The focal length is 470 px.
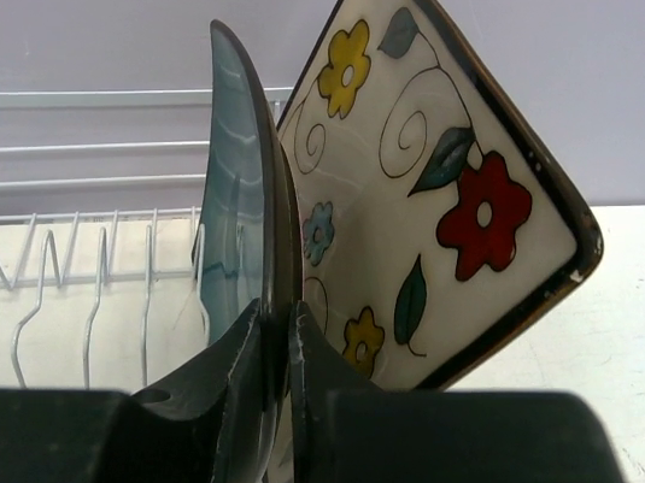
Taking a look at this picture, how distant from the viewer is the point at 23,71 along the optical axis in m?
0.282

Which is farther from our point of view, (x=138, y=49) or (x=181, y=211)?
(x=181, y=211)

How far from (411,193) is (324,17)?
6.43 inches

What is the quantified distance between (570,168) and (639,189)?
0.090 metres

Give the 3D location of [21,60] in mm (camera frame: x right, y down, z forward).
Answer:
(-182, -109, 277)

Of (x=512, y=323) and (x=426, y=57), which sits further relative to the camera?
(x=426, y=57)

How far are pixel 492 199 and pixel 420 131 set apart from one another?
0.054m

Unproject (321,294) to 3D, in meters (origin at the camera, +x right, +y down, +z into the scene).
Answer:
(-0.001, 0.027, 0.241)

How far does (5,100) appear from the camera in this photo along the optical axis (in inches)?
11.46

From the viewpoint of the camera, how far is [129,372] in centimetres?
28.6

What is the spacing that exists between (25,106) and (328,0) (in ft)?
0.666

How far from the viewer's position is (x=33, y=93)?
0.292 metres

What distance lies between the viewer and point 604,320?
36.4cm

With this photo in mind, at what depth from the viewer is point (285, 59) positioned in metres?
0.310

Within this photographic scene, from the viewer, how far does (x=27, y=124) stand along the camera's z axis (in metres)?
0.305

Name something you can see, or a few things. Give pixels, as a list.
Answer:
- teal plate (235, 169)

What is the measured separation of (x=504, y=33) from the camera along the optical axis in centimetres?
31.7
